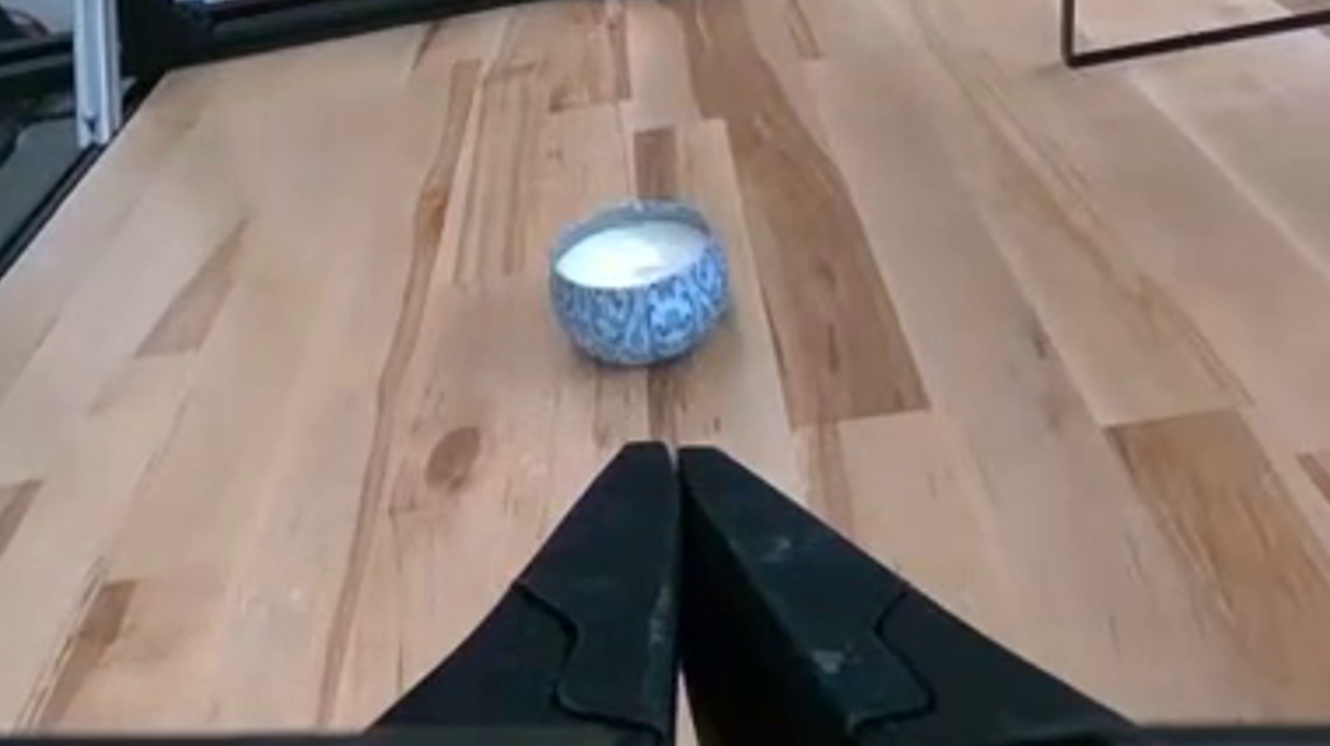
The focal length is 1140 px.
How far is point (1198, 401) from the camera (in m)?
0.33
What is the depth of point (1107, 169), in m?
0.44
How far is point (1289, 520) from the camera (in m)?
0.29
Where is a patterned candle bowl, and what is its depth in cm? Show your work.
Location: (642, 274)
Edges: (551, 285), (726, 285)
Span in the image = 726 - 551 = 175 px
True span ≈ 6.0 cm
Distance from the camera = focal length × true span / span in the image = 1140 × 6.0 / 175 = 39.1 cm
